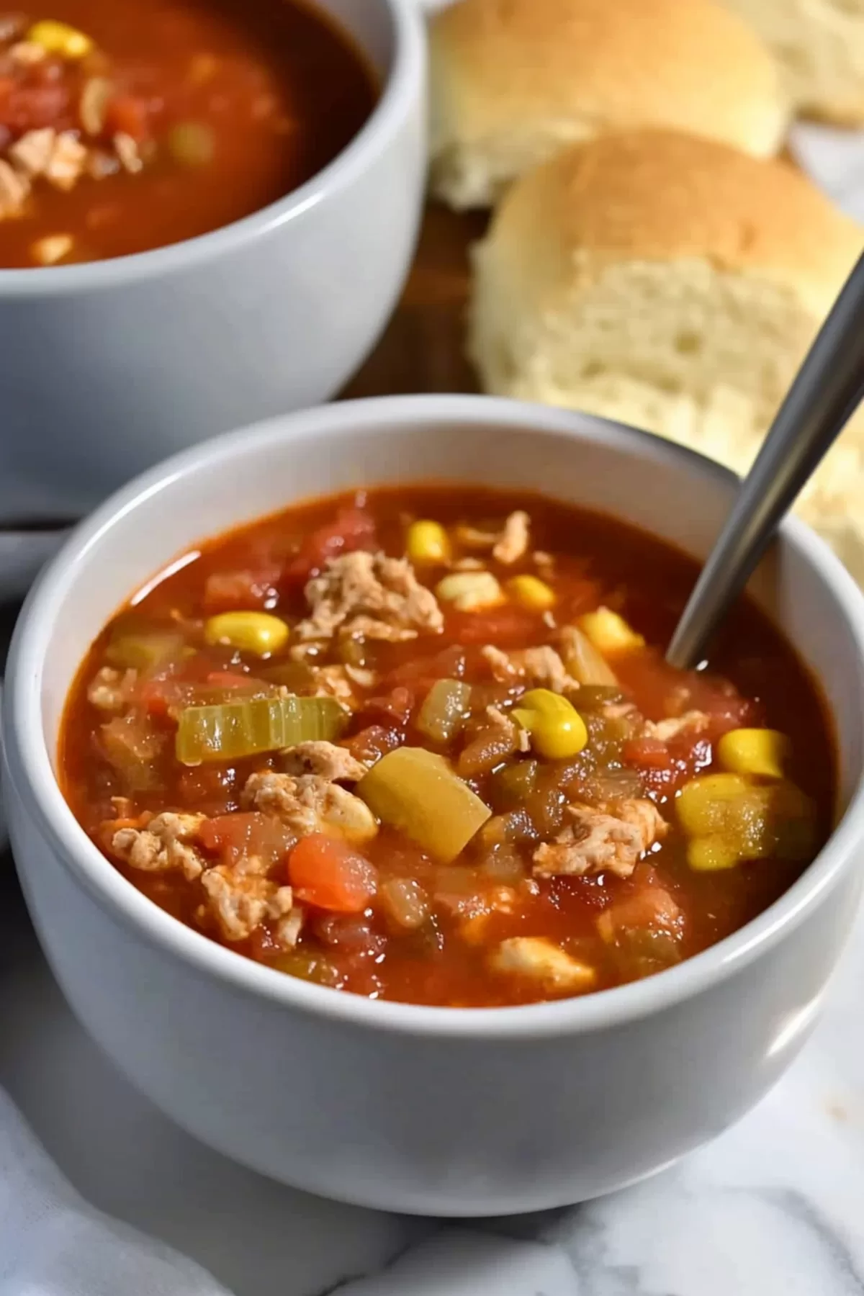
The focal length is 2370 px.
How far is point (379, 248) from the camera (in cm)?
38.0
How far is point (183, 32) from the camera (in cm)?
41.1
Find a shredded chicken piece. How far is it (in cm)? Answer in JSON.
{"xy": [369, 600], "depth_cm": 33.1}
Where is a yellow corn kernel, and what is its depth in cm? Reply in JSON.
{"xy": [248, 631], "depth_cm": 32.8}
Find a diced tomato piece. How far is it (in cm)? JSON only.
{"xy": [246, 837], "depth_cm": 29.9}
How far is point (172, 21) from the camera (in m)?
0.413
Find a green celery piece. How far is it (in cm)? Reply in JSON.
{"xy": [255, 727], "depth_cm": 31.2}
